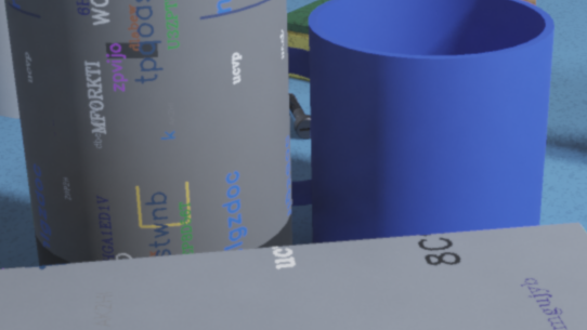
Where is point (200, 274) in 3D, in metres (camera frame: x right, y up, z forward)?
(-0.025, -0.029, 0.293)

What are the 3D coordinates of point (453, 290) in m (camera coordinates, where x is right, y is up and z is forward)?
(0.041, -0.033, 0.281)

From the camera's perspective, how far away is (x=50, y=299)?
0.283m

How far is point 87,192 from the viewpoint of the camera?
334mm

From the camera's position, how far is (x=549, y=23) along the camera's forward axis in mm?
390

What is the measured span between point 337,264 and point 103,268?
0.206 ft

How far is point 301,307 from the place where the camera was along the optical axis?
0.276 metres

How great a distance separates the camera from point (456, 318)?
269 mm

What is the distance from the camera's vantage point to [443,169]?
1.225ft

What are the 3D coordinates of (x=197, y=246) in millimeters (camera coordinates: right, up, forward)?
(-30, -25, 341)

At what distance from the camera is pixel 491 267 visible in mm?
291

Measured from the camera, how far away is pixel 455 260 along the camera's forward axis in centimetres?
29.6

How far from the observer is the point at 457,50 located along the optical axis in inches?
17.43
